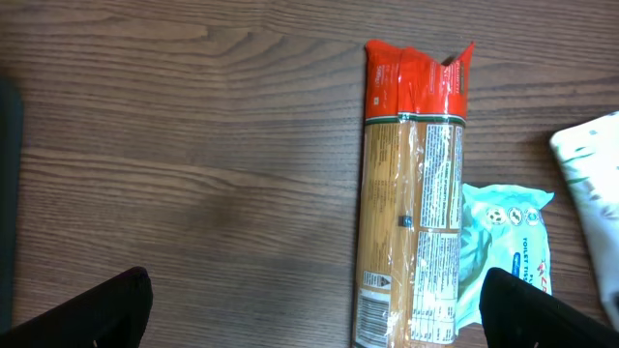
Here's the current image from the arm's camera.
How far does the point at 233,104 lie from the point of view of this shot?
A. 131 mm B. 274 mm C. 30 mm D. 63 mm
B
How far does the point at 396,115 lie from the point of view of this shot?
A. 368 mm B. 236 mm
B
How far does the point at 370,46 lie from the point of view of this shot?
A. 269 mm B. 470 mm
A
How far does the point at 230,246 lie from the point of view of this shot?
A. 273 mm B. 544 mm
A
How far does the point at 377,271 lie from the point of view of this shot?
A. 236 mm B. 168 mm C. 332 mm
A
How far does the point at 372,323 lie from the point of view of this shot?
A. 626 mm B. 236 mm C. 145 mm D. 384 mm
B
